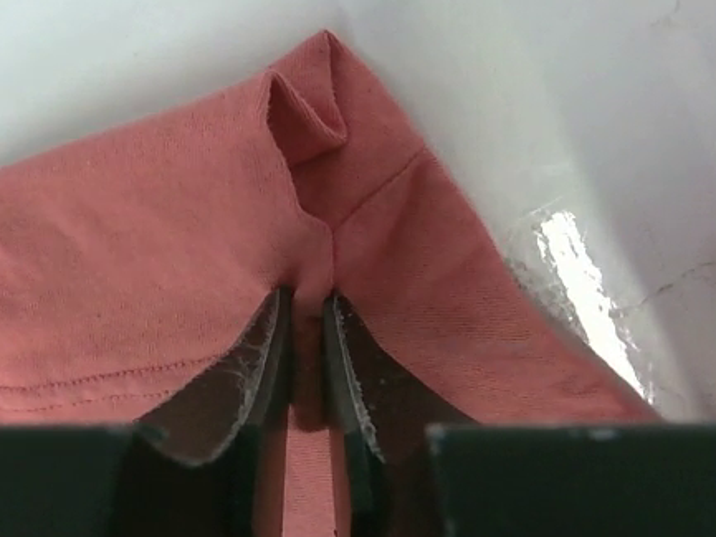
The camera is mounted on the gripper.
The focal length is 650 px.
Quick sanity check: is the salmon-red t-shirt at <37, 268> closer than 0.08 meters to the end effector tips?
yes
